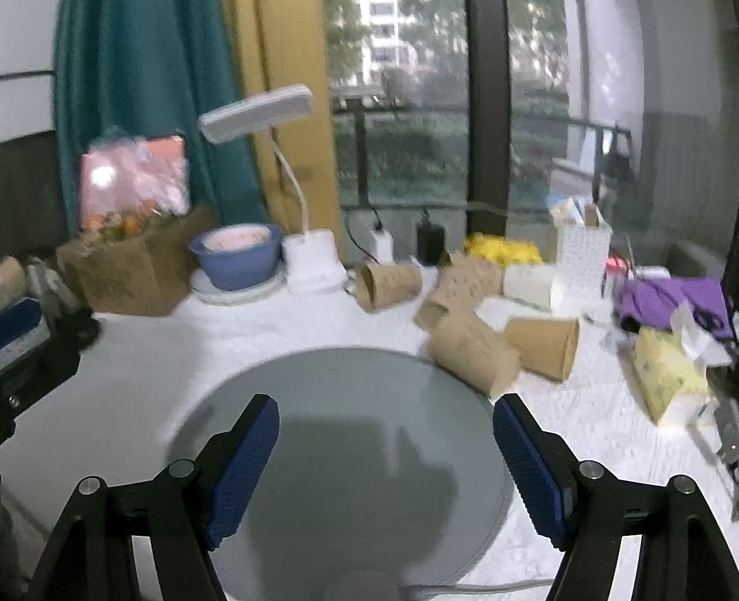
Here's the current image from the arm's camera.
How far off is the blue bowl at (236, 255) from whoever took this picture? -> Around 52.1 cm.
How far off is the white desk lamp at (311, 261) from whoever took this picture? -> Around 60.1 cm.
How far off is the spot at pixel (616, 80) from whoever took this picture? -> Around 50.3 cm.
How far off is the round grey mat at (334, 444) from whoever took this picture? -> Around 29.8 cm.
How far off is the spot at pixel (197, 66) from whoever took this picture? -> Around 51.6 cm.
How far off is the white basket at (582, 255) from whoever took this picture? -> Around 48.7 cm.
